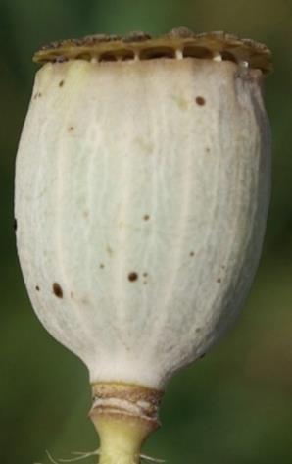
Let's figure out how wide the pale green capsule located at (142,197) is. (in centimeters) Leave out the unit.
1.2
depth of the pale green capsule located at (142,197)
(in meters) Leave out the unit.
0.126
